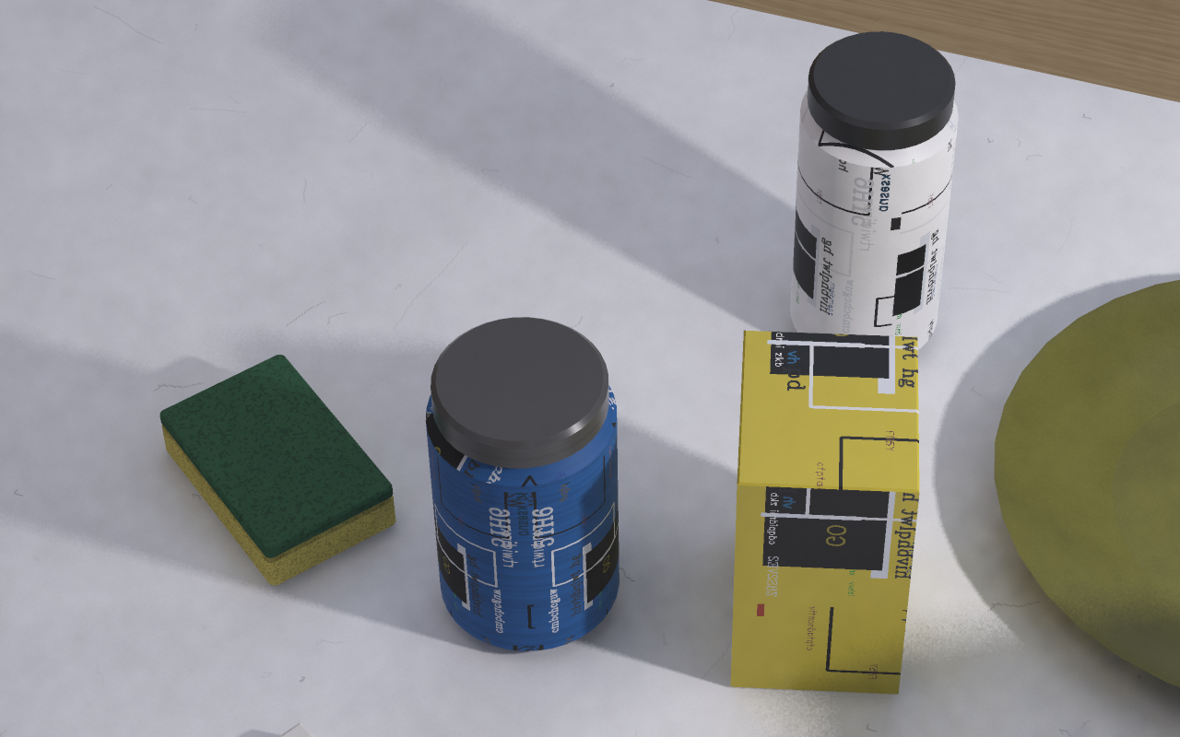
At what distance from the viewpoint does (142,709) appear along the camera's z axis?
1122 mm

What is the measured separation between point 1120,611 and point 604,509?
210mm

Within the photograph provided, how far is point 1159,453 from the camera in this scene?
1.197 m

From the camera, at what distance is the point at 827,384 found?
1066mm

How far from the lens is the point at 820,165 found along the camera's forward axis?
1.160 m

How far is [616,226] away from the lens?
1299mm

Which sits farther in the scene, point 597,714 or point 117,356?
point 117,356

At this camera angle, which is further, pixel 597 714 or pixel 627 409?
pixel 627 409

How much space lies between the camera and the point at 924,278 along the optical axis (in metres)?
1.204

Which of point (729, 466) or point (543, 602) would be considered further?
point (729, 466)

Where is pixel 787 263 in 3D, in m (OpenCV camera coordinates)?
(0.088, -0.047, 1.282)

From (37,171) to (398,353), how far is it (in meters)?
0.208

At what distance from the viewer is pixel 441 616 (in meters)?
1.151

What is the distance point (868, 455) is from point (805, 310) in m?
0.195

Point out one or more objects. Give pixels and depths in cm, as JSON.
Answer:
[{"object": "box", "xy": [824, 510], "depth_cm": 104.2}, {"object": "jar", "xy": [873, 188], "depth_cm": 115.4}]

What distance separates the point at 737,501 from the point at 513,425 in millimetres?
87

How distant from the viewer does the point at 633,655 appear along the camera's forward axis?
1.136m

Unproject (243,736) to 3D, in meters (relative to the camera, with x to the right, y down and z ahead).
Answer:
(-0.134, 0.142, 1.113)
